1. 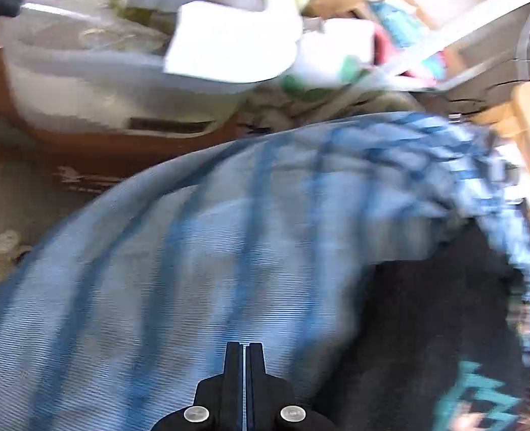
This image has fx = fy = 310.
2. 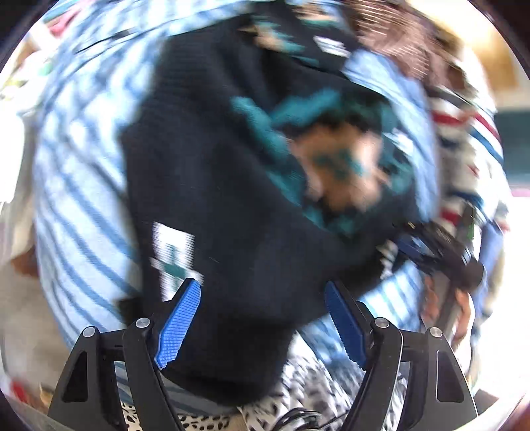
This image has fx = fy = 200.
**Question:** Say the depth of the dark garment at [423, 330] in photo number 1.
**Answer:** 17 cm

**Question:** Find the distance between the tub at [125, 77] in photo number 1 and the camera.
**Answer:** 23 cm

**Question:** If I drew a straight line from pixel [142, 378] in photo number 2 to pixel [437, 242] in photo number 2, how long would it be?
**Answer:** 29 cm

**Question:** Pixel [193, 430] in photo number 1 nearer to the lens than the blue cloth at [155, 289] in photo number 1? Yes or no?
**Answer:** yes

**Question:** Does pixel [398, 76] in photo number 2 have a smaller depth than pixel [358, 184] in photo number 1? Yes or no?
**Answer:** no

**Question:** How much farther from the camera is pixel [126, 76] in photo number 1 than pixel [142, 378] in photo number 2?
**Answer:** 19 cm

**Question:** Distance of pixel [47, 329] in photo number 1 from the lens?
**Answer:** 11 cm

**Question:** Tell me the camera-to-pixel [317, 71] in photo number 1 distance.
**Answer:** 39 cm

